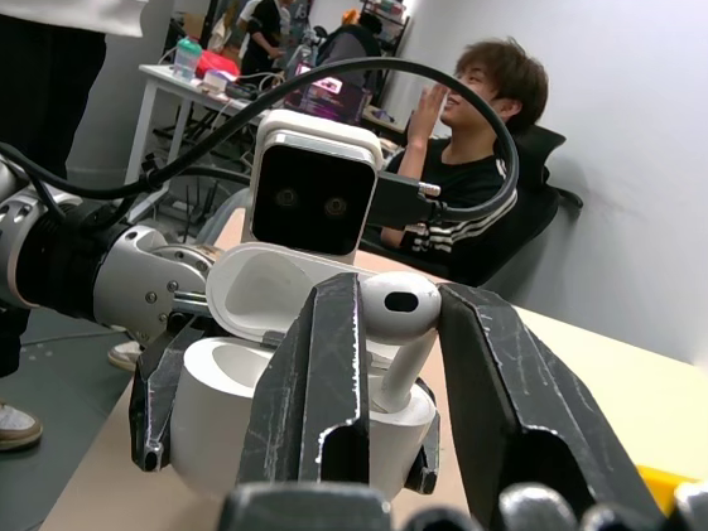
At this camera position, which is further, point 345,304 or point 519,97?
point 519,97

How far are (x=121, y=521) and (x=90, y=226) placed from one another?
0.460 ft

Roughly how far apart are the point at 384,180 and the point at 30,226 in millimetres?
183

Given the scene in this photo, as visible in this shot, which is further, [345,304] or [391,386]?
[391,386]

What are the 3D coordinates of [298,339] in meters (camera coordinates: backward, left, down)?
(-0.074, 0.008, 0.011)

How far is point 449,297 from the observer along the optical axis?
0.310ft

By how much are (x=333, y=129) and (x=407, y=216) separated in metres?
0.043

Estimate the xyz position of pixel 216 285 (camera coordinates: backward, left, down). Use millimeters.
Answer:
(-151, 41, 6)

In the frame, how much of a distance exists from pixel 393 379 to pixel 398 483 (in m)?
0.030

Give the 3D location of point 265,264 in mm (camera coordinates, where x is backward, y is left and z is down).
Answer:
(-155, 27, 0)

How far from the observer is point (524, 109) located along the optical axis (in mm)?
1134

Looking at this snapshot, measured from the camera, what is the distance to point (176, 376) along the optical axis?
129 mm

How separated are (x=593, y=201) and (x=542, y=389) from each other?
124.8 centimetres

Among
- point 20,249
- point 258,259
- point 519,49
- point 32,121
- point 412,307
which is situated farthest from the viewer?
point 519,49

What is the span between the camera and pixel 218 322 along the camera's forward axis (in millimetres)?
148

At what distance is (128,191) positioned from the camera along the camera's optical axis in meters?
0.232

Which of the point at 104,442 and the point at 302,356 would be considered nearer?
the point at 302,356

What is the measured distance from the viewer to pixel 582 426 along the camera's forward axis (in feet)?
0.200

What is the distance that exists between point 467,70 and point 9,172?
3.475 feet

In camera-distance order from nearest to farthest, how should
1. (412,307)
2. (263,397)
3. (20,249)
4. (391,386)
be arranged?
(263,397) → (412,307) → (391,386) → (20,249)

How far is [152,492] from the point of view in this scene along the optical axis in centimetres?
24.1

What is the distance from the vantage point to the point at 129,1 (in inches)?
30.30

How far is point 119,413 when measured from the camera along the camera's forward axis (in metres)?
0.276
